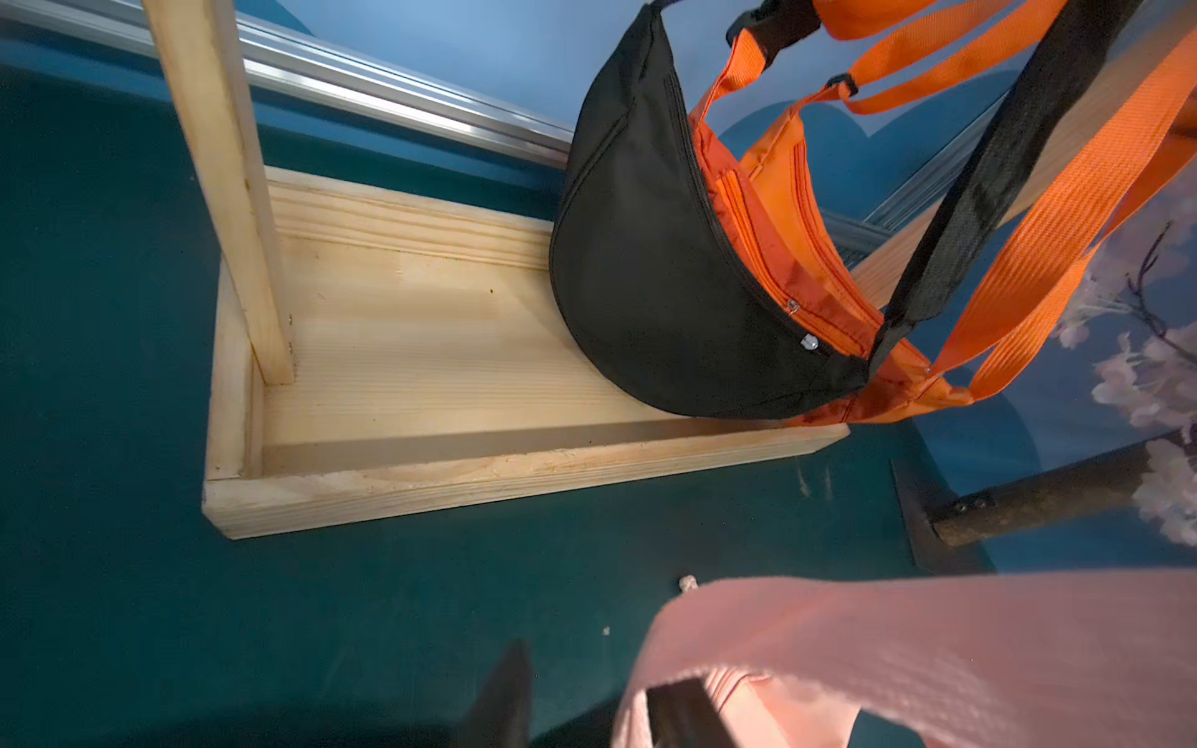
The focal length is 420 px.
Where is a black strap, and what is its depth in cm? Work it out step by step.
Position in the image: (1066, 63)
Edges: (967, 163), (1016, 195)
Apparent span = sqrt((1016 - 967)^2 + (195 - 163)^2) = 59 px
Actual span ≈ 2.7 cm
Distance from the camera = focal length * actual span / apparent span = 420 * 2.7 / 59 = 19.2 cm
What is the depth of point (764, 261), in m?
0.37
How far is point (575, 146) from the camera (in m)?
0.27
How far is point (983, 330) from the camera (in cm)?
30.4
